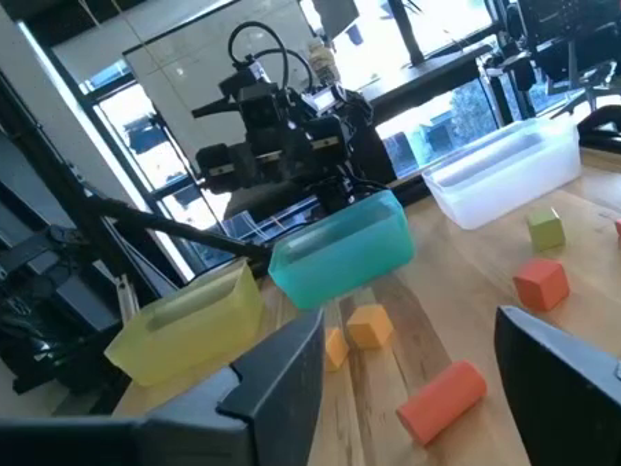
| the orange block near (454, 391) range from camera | 30.8 cm |
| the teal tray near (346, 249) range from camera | 55.0 cm |
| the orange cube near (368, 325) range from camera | 42.7 cm |
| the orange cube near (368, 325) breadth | 4.1 cm |
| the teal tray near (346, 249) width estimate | 17.6 cm |
